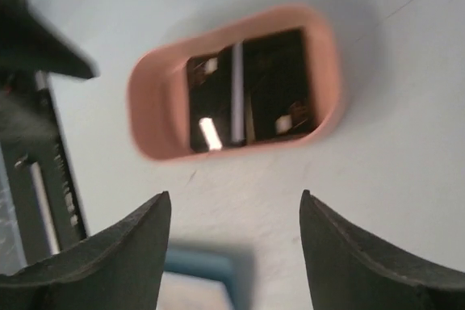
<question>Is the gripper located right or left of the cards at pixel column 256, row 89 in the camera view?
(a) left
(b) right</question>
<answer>(a) left</answer>
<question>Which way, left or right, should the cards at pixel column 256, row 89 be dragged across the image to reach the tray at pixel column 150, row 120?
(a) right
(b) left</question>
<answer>(b) left</answer>
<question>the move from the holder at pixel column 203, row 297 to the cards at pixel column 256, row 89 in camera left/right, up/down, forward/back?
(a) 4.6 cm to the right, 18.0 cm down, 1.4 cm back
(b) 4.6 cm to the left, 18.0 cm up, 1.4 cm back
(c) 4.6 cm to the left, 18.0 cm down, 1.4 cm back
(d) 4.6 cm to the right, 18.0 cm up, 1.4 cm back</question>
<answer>(d) 4.6 cm to the right, 18.0 cm up, 1.4 cm back</answer>
